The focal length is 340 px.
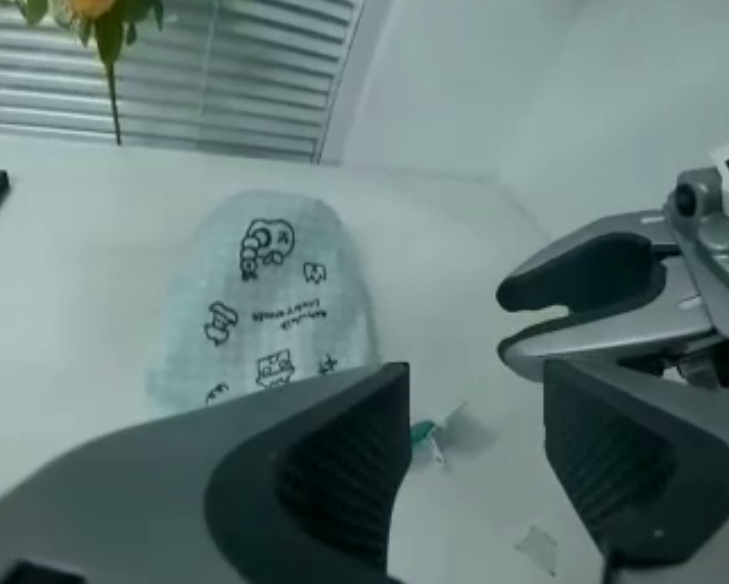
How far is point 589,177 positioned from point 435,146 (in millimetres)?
238

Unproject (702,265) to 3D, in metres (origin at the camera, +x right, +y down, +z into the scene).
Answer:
(0.152, -0.002, 0.108)

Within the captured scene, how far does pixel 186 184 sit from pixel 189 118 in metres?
0.110

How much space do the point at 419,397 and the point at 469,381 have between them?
0.152 feet

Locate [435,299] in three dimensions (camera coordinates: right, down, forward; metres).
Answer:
(0.067, 0.009, 0.331)

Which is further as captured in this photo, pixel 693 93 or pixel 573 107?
pixel 573 107

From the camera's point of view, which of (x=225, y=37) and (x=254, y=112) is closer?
(x=225, y=37)

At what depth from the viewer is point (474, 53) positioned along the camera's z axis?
371 mm

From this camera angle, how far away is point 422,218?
421 mm

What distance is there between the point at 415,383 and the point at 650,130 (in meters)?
0.395

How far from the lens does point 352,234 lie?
37.2cm

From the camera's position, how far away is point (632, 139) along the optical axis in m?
0.306

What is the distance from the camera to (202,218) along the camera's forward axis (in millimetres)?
340

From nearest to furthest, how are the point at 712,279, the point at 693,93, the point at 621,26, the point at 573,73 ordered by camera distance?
the point at 712,279
the point at 693,93
the point at 621,26
the point at 573,73

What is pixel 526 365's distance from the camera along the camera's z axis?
0.504ft

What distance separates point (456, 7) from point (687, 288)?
416 millimetres

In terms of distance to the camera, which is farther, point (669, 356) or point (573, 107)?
point (573, 107)

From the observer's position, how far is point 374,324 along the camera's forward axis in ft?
0.978

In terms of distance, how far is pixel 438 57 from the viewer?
0.372m

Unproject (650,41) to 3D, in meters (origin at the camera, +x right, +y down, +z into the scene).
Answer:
(0.336, -0.300, 0.240)

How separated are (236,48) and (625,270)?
452 millimetres

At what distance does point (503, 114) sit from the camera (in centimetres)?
45.4

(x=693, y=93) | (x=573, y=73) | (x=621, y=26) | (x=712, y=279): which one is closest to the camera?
(x=712, y=279)
